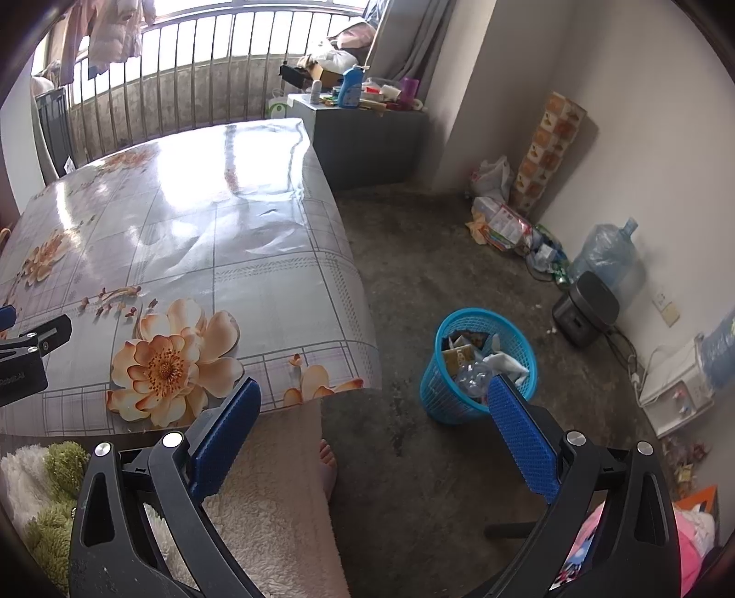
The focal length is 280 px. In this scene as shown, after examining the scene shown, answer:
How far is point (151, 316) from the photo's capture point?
17.8 centimetres

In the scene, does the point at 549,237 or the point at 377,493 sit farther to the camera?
the point at 549,237

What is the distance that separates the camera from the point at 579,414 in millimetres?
728

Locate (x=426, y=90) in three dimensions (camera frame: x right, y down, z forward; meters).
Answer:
(0.263, -1.117, 1.167)

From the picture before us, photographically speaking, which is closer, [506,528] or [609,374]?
[506,528]

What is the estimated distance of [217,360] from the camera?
0.564 feet

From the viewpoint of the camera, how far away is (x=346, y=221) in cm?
107.3

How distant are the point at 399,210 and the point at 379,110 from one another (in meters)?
0.460

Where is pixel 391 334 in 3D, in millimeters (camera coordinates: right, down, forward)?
(39, 88, 787)

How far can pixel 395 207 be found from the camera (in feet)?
3.996

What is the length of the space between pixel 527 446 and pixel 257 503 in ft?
0.588

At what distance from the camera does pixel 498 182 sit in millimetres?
1299

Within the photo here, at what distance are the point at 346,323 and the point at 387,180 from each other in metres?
1.276

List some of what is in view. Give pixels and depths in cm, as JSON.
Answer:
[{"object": "blue basket", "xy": [434, 396], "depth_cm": 58.3}]

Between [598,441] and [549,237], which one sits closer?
[598,441]

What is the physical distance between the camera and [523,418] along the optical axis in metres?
0.078

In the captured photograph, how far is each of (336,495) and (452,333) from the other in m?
0.440

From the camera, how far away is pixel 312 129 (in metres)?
0.920
